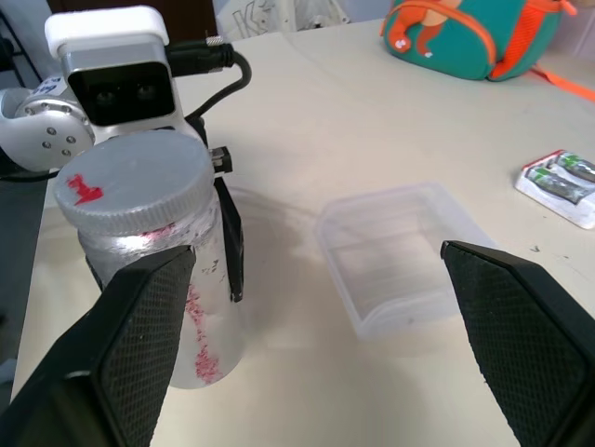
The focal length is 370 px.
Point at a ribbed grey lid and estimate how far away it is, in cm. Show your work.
Position in the image: (135, 183)
Opposite edges: (56, 200), (212, 167)
Size in pixels = sqrt((212 - 56)^2 + (200 - 167)^2) = 159 px
Physical size ≈ 4.9 cm
Depth = focal length * physical size / size in pixels = 370 * 4.9 / 159 = 11.4 cm
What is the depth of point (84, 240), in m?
0.119
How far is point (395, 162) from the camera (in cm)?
37.9
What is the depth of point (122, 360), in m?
0.061
